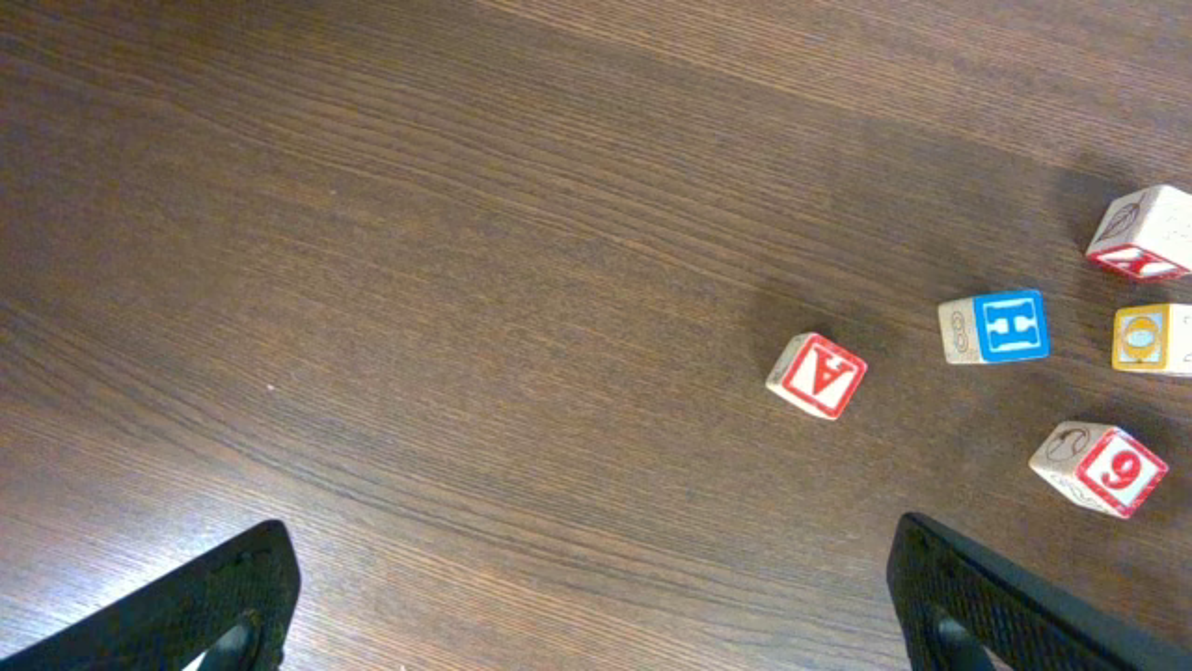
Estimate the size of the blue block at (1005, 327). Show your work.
Physical span ≈ 2.9 cm
Edges: (979, 331), (1045, 322)
Span in pixels = √((1045 - 979)² + (331 - 322)²) = 67 px
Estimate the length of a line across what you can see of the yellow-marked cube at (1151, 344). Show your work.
Physical span ≈ 3.0 cm
Edges: (1151, 306), (1151, 371)
Span in pixels = 371 - 306 = 65 px
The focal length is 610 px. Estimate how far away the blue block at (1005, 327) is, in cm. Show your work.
Distance = focal length · physical span / span in pixels = 610 · 2.9 / 67 = 26.4 cm
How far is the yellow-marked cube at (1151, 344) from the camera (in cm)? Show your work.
Distance = focal length · physical span / span in pixels = 610 · 3.0 / 65 = 28.2 cm
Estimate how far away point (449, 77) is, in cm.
32.2
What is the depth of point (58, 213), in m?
0.329
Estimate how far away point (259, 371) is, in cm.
31.7
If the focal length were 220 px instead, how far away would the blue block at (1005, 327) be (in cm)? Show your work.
Distance = focal length · physical span / span in pixels = 220 · 2.9 / 67 = 9.5 cm
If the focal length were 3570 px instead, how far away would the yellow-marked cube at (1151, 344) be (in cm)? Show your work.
Distance = focal length · physical span / span in pixels = 3570 · 3.0 / 65 = 164.8 cm
